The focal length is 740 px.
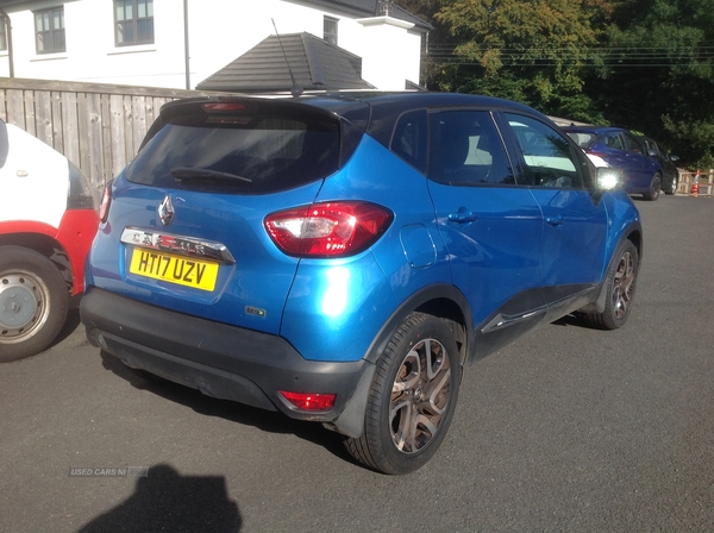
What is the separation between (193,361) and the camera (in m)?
3.27

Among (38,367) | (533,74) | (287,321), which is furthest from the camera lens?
(533,74)

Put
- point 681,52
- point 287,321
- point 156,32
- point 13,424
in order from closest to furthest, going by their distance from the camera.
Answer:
point 287,321 → point 13,424 → point 156,32 → point 681,52

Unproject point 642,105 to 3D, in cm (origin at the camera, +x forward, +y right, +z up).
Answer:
(3697, 1433, 811)

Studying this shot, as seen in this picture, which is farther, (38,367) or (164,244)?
(38,367)

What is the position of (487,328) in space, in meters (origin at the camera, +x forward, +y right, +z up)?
(4.03, 0.71, -0.34)

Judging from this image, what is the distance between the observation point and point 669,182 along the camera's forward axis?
2112 cm

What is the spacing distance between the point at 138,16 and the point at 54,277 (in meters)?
17.5

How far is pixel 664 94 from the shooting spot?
34.5 metres

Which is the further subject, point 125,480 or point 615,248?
point 615,248

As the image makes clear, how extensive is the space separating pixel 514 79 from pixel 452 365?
36.5 m

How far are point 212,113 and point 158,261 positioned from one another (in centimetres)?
82

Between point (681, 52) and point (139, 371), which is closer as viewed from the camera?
point (139, 371)

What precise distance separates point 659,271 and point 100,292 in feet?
23.1

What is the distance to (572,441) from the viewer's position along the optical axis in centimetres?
392

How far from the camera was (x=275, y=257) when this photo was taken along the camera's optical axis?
10.1ft

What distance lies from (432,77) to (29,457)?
40.0 metres

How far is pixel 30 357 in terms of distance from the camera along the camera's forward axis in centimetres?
511

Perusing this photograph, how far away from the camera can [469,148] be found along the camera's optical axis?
4047 mm

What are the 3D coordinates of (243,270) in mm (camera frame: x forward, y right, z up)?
(3150, -487, -18)

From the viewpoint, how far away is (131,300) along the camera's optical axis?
11.7 feet

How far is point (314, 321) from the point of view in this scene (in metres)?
3.03

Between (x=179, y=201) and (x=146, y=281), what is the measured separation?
42 cm
